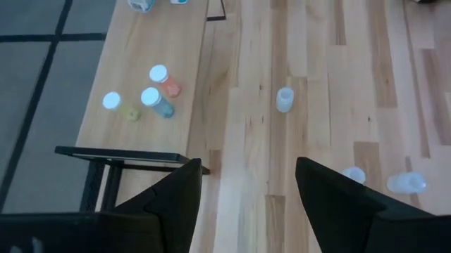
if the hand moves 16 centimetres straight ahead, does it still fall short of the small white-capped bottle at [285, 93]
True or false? true
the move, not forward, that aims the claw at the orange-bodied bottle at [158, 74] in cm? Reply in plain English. About 10.9 centimetres to the left and 1.7 centimetres up.
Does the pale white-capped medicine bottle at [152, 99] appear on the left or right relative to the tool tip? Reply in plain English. Going by the photo, left.
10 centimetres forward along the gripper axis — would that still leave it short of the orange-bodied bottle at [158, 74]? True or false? true
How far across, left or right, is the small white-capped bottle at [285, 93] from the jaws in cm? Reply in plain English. 10.2 centimetres to the right, roughly.
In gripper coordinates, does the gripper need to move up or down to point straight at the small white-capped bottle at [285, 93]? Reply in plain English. To aim directly at the small white-capped bottle at [285, 93], the end effector must shift, in its own frame, down.
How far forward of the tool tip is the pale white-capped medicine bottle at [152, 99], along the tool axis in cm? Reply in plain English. Looks like 21.5 centimetres.
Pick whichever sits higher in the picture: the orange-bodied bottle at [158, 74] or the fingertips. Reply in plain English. In the picture, the orange-bodied bottle at [158, 74] appears higher than the fingertips.
